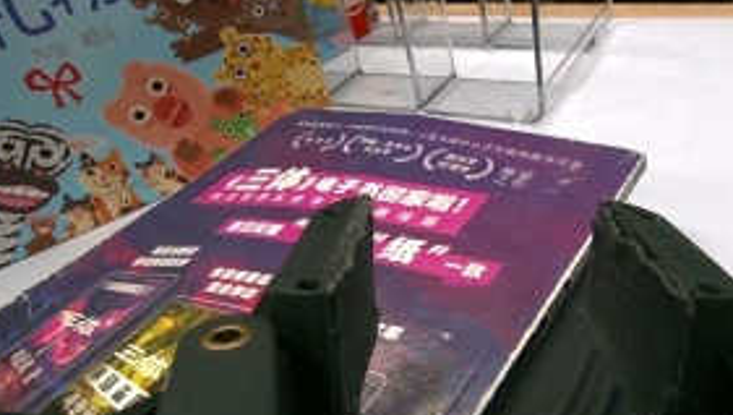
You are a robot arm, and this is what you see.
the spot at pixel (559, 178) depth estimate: 0.193 m
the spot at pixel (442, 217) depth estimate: 0.193 m
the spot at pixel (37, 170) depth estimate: 0.313 m
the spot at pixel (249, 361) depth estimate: 0.066 m
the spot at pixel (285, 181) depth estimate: 0.241 m
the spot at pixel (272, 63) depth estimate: 0.352 m
